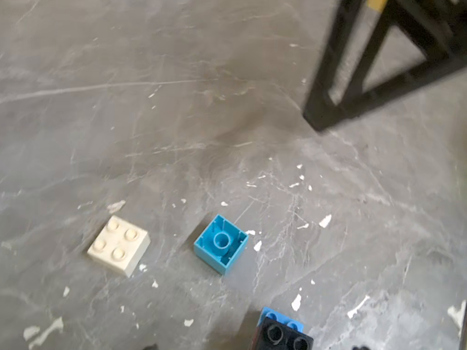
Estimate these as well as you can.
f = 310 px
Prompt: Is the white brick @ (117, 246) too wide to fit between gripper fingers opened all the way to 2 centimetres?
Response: yep

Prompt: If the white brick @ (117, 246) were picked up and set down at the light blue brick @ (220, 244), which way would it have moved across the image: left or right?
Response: right

